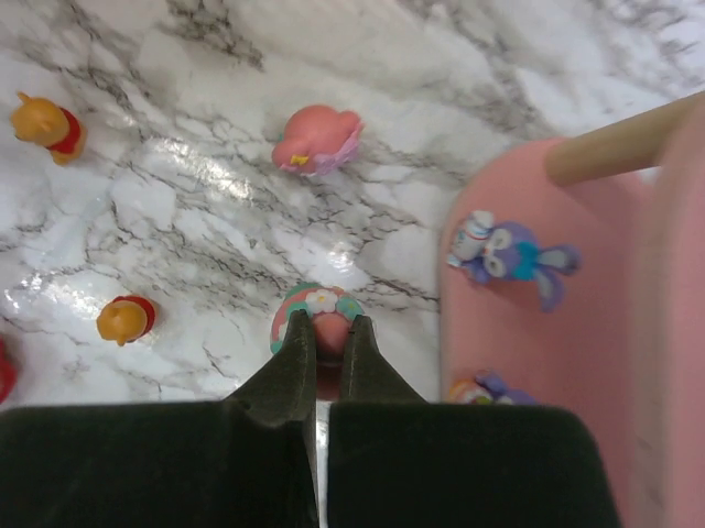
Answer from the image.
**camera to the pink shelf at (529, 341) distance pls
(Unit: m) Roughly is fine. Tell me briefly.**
Somewhere near 0.31m.

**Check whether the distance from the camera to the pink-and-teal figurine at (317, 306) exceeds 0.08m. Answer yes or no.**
Yes.

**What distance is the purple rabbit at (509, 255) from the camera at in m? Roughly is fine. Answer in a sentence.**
It's about 0.25m away.

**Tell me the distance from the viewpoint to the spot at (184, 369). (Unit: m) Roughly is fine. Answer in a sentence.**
I'd estimate 0.29m.

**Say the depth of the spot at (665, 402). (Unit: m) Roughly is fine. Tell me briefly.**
About 0.14m.

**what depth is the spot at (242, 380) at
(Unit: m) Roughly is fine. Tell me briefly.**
About 0.30m.

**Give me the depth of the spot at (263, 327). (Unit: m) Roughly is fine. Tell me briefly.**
0.30m, roughly.

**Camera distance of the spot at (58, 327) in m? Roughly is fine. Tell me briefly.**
Looks like 0.28m.

